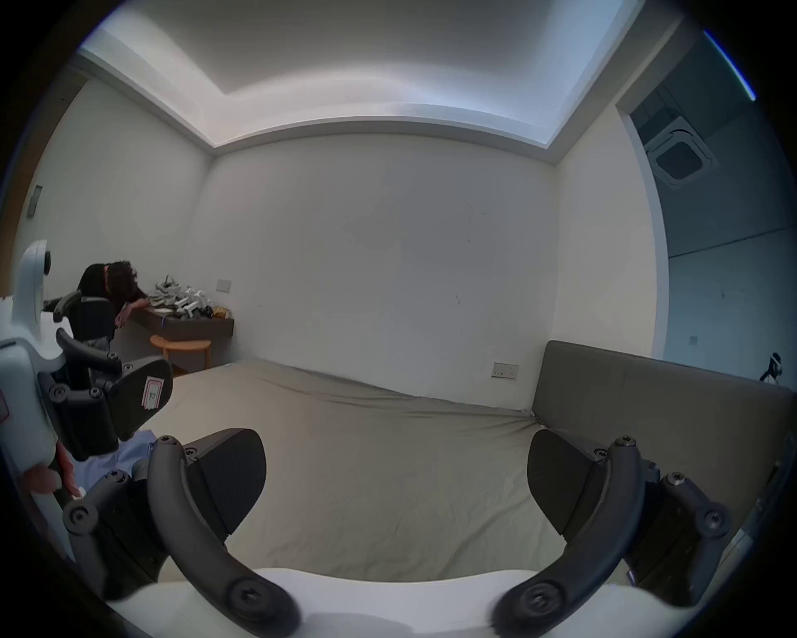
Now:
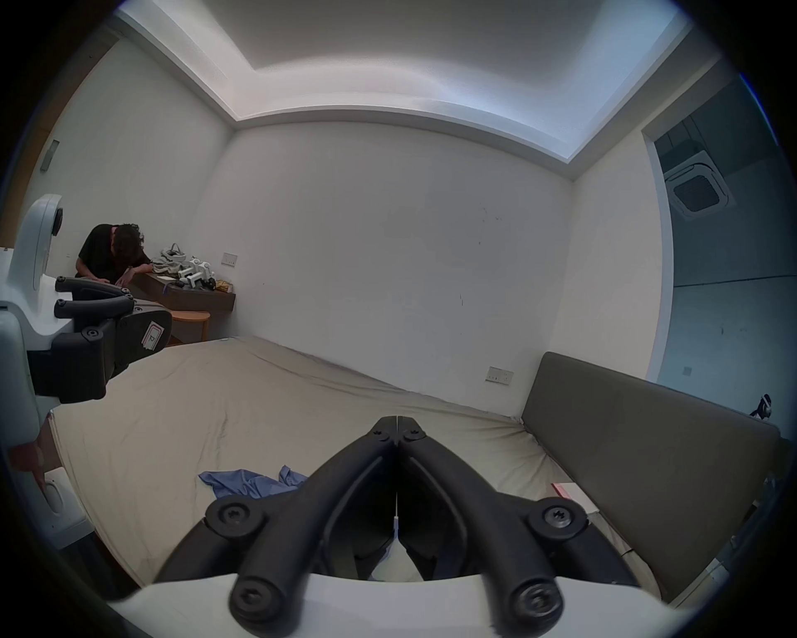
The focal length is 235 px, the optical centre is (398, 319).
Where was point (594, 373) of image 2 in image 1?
[598, 357]
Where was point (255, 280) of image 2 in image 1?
[251, 303]
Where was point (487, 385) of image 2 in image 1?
[493, 381]
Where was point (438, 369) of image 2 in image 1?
[442, 371]
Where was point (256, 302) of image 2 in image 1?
[255, 325]
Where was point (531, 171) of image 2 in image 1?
[511, 161]
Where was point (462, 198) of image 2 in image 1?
[446, 197]
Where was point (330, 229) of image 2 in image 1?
[319, 244]
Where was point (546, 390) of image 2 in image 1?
[553, 379]
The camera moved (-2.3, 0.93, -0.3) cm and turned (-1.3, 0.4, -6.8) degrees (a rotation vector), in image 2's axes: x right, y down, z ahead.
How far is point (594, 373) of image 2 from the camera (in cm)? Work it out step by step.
Same point in image 1: (598, 357)
Lens distortion: too large to triangulate
Depth by eye ≈ 81.9 cm
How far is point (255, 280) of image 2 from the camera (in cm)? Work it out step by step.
Same point in image 1: (251, 303)
Lens distortion: too large to triangulate
Depth by eye ≈ 155.4 cm
